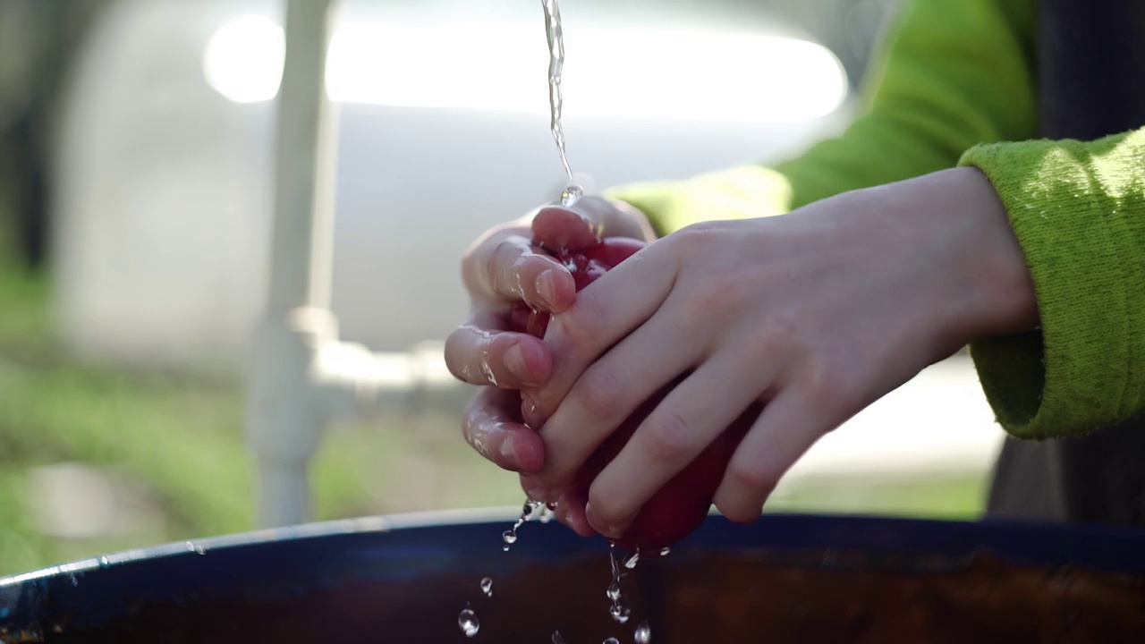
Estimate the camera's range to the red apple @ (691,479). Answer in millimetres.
481 millimetres.
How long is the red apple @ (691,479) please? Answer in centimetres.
8 centimetres.
